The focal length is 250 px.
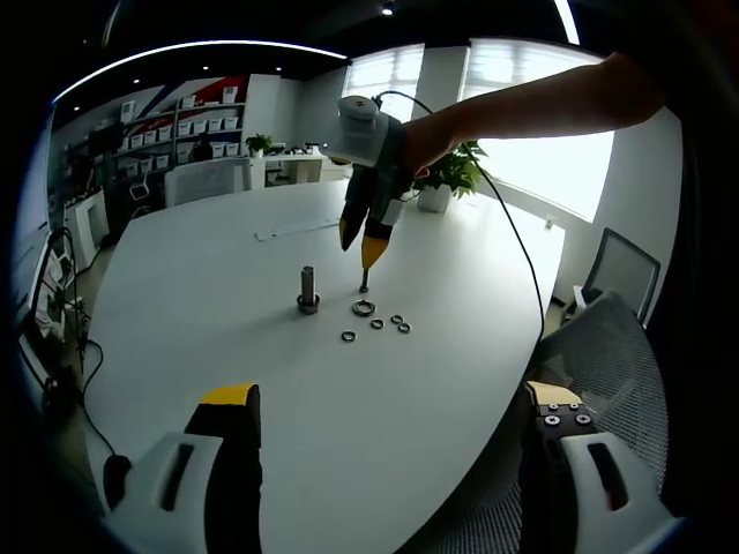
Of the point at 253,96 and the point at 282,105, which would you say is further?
the point at 282,105

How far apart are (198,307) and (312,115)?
17.463 ft

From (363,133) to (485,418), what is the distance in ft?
1.104

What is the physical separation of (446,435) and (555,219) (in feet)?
8.320

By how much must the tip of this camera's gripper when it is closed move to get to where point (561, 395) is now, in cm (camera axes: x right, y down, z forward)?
(7.6, -0.8, -3.5)

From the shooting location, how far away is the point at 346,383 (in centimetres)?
25.7

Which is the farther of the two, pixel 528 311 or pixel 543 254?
pixel 543 254

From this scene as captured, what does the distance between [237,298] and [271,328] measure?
3.87 inches

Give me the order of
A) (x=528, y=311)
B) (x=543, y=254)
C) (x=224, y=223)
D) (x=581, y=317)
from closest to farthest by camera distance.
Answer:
(x=581, y=317) < (x=528, y=311) < (x=224, y=223) < (x=543, y=254)

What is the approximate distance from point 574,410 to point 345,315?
32.0cm

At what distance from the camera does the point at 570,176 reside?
68.39 inches

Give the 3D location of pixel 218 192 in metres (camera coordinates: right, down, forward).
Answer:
(-0.740, -0.403, 0.857)

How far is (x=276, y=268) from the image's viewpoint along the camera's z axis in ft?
1.432

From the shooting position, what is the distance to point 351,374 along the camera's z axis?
270 mm

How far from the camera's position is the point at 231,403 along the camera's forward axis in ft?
0.253

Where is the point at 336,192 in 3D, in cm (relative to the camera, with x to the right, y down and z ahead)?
(-22.2, -42.0, 107.0)

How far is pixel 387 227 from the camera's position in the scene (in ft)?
0.941

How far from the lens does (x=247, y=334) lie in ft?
0.946

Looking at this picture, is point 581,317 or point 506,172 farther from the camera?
point 506,172

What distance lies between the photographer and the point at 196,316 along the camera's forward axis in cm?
28.8

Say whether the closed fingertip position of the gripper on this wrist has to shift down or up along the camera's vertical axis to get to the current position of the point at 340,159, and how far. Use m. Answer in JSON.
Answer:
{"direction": "up", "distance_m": 0.190}

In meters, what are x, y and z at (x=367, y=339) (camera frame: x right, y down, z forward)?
(-0.022, 0.077, 0.322)

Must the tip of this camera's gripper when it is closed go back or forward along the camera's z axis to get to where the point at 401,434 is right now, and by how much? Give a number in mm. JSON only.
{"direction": "forward", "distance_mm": 97}

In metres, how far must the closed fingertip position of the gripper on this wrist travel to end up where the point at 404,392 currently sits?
0.159

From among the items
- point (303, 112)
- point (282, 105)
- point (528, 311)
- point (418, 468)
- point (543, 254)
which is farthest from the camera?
point (303, 112)

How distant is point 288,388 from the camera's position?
0.236 m

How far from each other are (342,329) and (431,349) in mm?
126
